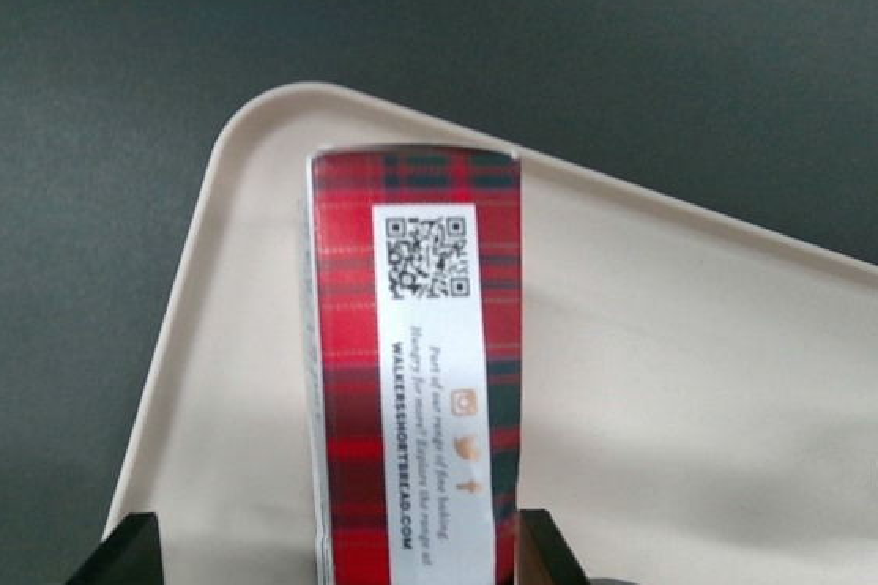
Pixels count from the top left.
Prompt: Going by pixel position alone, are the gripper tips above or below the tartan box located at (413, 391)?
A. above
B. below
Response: B. below

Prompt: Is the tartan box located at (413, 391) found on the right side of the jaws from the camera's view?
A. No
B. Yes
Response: B. Yes

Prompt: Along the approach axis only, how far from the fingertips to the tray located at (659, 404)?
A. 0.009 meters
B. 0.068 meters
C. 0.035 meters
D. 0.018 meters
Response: B. 0.068 meters

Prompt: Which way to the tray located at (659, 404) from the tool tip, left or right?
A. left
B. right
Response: B. right

